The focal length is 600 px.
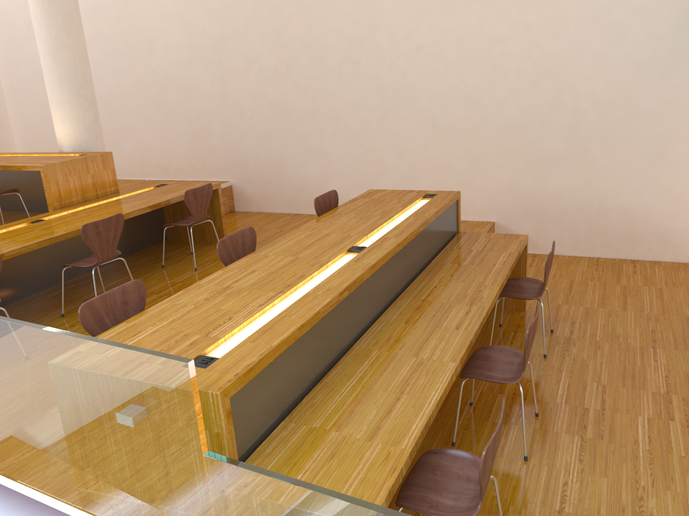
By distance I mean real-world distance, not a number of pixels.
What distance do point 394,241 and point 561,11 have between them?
3195 mm

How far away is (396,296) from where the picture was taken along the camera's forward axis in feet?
11.4

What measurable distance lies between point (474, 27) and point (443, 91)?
25.0 inches

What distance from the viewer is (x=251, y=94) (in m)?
6.75

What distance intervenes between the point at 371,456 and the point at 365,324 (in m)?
1.06

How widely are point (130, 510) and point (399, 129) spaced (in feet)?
15.7

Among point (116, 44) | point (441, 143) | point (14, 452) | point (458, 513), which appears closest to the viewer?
point (458, 513)

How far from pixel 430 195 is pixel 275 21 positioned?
3048mm

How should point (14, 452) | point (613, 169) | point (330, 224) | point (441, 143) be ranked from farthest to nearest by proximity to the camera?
point (441, 143), point (613, 169), point (330, 224), point (14, 452)

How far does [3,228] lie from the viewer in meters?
4.45

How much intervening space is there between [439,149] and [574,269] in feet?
5.79

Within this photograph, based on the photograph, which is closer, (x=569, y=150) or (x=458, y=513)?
(x=458, y=513)

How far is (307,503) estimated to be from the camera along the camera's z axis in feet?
5.52

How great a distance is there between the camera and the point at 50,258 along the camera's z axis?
4.93m

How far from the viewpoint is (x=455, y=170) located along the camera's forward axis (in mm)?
6056

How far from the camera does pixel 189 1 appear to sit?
22.0 ft

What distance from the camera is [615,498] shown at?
262 cm

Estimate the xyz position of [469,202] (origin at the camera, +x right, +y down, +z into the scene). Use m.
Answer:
(1.27, -0.57, 6.09)

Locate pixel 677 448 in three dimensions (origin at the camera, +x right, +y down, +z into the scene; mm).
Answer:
(1630, 935, 2923)

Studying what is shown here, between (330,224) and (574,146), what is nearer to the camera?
(330,224)

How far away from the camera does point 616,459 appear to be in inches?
113

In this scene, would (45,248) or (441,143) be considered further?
(441,143)

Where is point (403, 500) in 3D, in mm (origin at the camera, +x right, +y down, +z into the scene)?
(213, 877, 2157)
